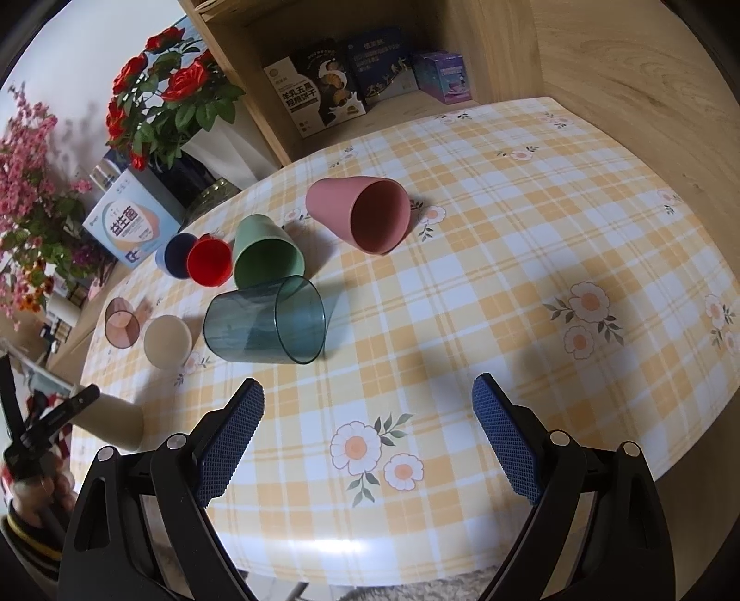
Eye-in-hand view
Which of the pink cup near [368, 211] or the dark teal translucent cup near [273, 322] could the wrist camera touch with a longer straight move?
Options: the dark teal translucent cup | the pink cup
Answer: the pink cup
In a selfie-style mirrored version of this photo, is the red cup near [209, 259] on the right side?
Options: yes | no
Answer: yes
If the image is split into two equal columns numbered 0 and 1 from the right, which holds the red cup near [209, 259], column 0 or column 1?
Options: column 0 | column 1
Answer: column 1
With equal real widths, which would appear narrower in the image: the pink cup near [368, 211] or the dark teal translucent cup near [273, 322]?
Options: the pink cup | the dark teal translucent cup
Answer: the pink cup
